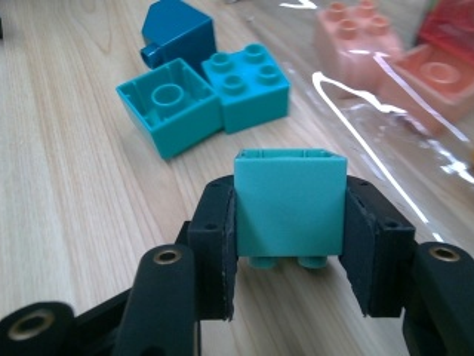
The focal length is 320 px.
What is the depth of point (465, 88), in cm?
13.1
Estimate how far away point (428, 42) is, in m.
0.143
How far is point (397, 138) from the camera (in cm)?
14.5
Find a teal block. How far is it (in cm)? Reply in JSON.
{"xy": [289, 181], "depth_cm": 8.4}
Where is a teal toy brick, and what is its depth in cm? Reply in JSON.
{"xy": [169, 100], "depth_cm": 13.7}
